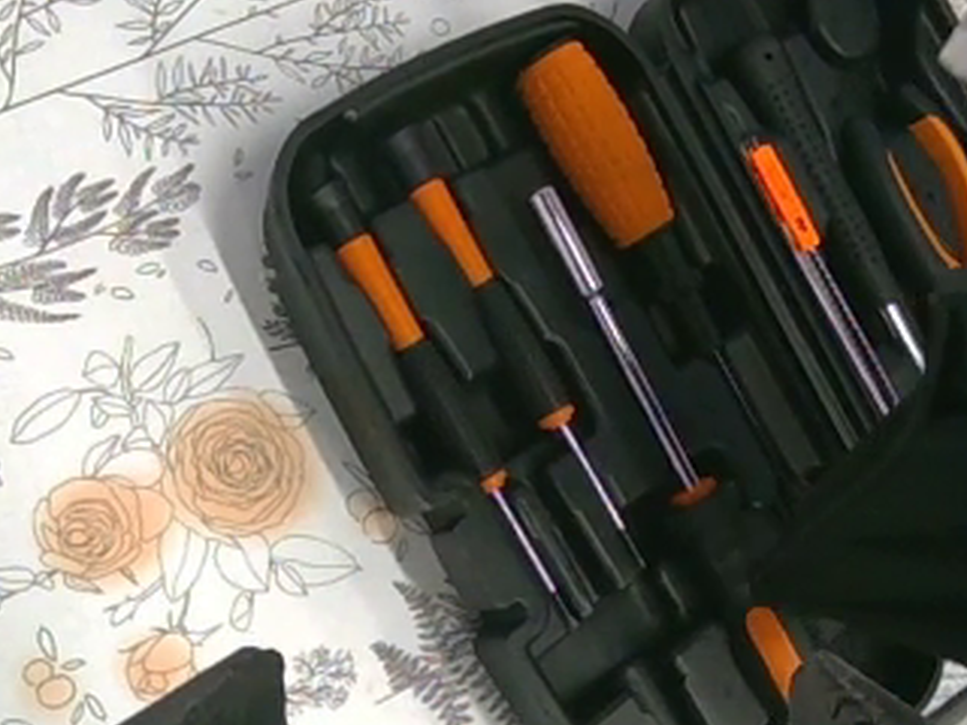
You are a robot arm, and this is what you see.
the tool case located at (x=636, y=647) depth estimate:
35cm
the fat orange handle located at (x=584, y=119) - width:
3cm
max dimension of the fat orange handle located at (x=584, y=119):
6cm
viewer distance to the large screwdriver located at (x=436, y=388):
32cm
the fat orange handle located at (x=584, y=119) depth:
35cm
